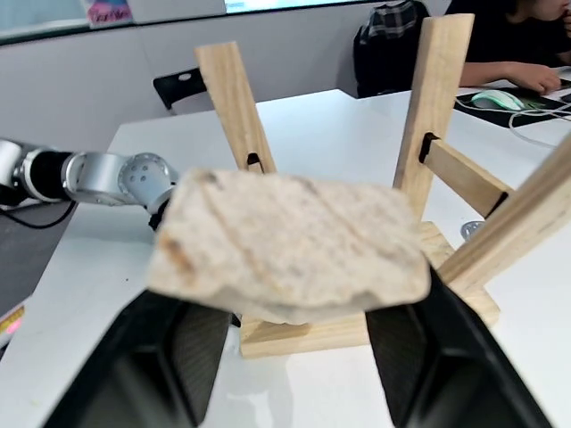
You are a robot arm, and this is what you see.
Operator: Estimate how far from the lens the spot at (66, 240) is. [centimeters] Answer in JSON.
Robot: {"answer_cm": 40.1}
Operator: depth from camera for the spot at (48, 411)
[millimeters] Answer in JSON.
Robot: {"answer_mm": 229}
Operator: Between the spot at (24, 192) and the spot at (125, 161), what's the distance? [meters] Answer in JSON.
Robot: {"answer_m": 0.127}
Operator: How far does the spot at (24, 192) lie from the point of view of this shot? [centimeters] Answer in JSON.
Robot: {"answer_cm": 31.8}
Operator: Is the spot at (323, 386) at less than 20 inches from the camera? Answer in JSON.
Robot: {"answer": true}
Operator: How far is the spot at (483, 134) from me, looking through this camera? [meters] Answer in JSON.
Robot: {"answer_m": 0.572}
